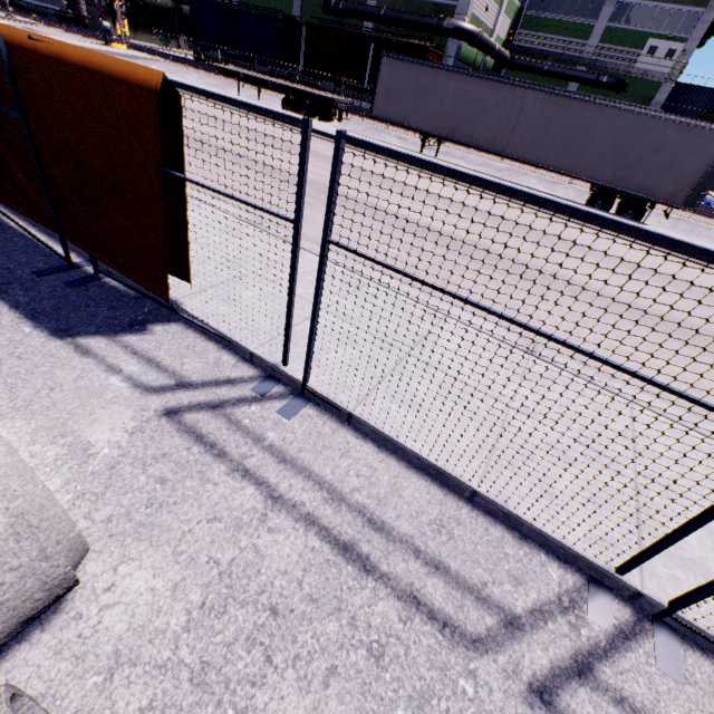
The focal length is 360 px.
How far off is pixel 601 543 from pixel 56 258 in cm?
663

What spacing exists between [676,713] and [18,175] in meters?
7.55

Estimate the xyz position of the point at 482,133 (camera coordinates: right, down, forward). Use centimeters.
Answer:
(602, -1073, 1712)

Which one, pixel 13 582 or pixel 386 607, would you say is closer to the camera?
pixel 13 582

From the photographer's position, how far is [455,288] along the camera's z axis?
6586mm

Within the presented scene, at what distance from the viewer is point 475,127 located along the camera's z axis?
17.2 meters

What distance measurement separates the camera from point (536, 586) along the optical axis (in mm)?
2551

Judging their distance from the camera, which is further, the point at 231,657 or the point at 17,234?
the point at 17,234

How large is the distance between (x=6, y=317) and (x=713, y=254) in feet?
18.0

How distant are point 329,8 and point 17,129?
126 feet

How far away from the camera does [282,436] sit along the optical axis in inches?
123

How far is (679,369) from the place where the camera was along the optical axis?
5.80 metres

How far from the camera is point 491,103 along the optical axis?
16.4 m

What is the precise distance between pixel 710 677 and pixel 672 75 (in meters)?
47.3

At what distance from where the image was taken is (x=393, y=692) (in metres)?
1.96

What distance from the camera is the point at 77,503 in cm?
239

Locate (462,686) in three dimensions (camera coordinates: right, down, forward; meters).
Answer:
(0.60, 1.88, 2.03)

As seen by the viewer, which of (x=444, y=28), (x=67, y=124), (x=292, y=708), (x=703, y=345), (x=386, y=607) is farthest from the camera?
(x=444, y=28)

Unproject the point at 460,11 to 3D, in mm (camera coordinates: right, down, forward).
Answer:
(7895, -26416, 27312)

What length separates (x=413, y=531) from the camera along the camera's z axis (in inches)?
106

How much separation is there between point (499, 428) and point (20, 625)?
3.54 metres

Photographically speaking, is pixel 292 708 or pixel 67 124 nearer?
pixel 292 708

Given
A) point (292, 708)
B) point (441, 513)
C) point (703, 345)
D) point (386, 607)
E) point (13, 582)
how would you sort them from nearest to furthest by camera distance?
point (13, 582)
point (292, 708)
point (386, 607)
point (441, 513)
point (703, 345)
